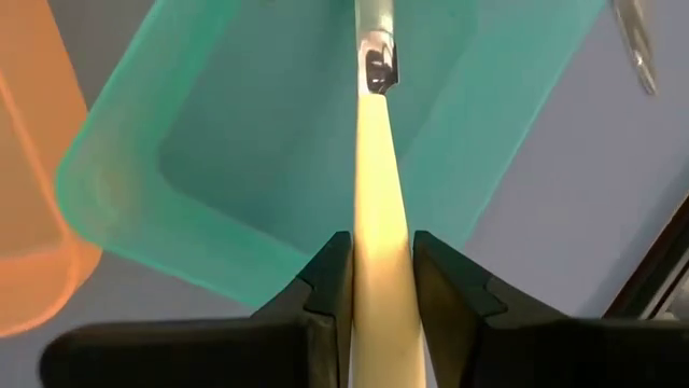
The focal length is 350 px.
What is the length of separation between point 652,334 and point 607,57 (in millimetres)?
271

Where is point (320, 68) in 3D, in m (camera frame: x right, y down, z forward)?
(-0.011, -0.062, 0.176)

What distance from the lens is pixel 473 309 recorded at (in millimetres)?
61

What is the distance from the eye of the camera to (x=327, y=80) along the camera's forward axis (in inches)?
6.99

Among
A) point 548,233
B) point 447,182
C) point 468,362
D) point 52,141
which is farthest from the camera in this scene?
point 548,233

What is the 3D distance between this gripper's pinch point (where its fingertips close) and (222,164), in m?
0.095

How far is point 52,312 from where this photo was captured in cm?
9.6

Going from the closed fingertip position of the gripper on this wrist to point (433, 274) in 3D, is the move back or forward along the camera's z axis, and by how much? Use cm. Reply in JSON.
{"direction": "back", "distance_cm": 2.9}

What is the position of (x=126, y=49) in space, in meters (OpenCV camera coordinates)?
(-0.093, -0.062, 0.150)

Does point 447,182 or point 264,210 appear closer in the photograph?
point 264,210

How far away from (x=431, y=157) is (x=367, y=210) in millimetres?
107

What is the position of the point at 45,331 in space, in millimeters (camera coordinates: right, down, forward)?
(-132, 63, 155)

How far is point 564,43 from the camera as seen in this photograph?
0.221 m

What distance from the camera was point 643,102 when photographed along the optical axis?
250 millimetres

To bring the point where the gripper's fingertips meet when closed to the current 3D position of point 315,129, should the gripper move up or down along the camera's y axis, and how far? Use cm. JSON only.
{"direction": "up", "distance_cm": 5.0}

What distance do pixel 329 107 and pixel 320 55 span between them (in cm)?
2.6

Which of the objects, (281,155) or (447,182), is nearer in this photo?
(281,155)

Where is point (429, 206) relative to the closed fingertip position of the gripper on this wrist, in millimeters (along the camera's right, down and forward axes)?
(40, -10, 96)

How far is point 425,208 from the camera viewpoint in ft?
0.673

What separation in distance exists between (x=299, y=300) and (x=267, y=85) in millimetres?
129

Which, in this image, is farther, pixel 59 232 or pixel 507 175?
pixel 507 175

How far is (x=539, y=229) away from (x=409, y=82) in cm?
13.8

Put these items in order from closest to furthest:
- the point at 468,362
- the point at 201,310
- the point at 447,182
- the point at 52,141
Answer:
the point at 468,362 → the point at 52,141 → the point at 201,310 → the point at 447,182

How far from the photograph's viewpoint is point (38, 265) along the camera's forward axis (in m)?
0.142

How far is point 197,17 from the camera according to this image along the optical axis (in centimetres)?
15.3

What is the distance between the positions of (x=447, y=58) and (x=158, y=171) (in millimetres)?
162

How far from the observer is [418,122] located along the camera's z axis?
0.196m
